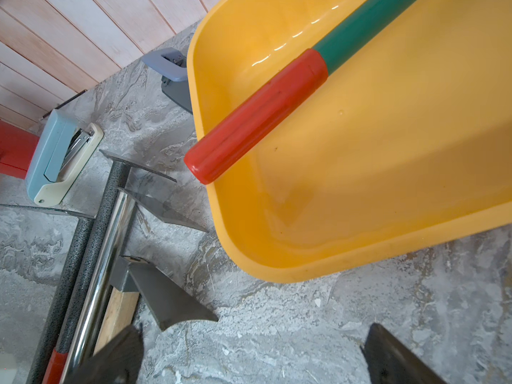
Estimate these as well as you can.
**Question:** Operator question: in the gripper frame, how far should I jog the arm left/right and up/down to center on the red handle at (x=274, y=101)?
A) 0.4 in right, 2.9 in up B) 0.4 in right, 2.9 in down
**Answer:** A

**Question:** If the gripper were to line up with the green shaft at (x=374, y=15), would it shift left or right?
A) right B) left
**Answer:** A

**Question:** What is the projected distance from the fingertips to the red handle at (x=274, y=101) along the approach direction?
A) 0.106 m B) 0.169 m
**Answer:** A

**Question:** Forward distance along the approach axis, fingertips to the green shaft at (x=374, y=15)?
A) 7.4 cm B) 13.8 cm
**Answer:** B

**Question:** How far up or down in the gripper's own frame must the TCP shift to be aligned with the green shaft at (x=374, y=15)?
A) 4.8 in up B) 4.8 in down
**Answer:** A

